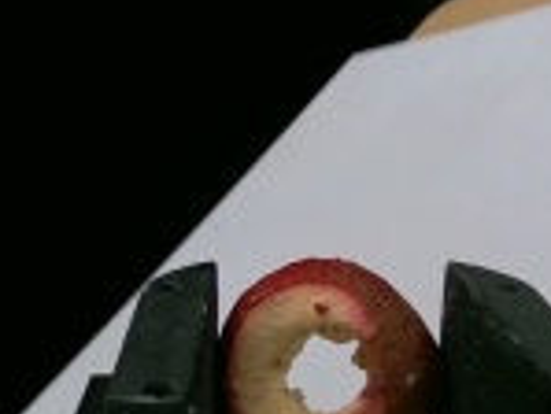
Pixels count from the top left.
**Question:** How long would a straight line from the cored red fruit slice at (327, 378) to the surface at (519, 389) be?
**Answer:** 239 mm.

**Question:** Judging from the image, how far is the surface at (231, 208) from the surface at (323, 168)?
**Answer:** 80 mm.

**Question:** The surface at (205, 231) and the surface at (342, 290): distance?
**Answer:** 450 mm.

**Question:** What's the camera's distance to the cored red fruit slice at (327, 378)?
**Answer:** 308 mm.

**Question:** The surface at (342, 290) closer than the surface at (231, 208)?
**Answer:** Yes.

**Question:** am i right that the surface at (519, 389) is further from camera than the surface at (323, 168)
**Answer:** No.

**Question:** Can you tell how far the surface at (478, 27) is from the camera?
**Answer:** 503 mm.

